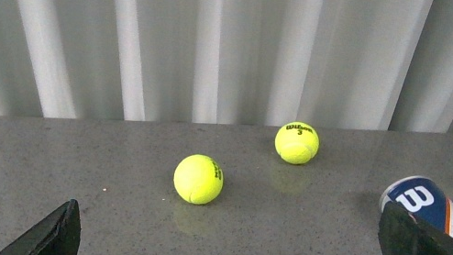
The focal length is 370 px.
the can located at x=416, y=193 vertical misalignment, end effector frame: 18.1 centimeters down
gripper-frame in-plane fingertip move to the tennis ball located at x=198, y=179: 0.1 centimeters to the left and 21.2 centimeters down
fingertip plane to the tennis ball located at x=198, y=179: 30.8 centimeters
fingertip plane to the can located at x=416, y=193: 23.8 centimeters
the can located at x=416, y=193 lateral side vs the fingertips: right
